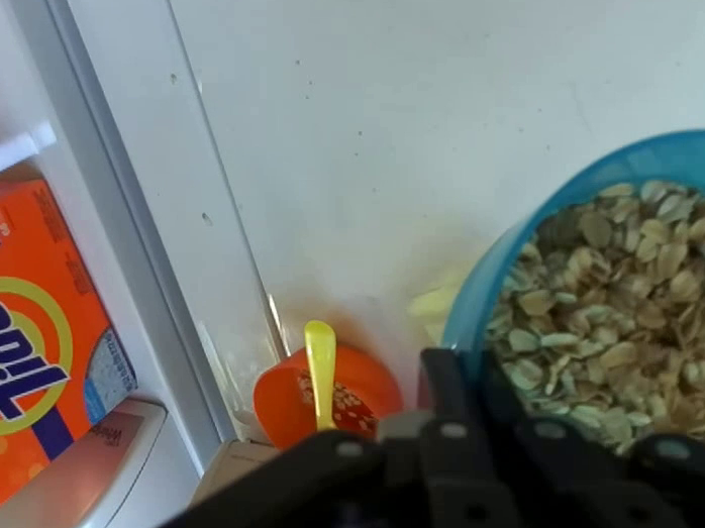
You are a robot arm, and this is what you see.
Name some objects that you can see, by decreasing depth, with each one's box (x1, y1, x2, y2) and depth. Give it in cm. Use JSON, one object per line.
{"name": "orange cup", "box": [254, 343, 403, 449], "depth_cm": 50.6}
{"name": "yellow spoon", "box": [304, 320, 336, 430], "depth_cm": 47.8}

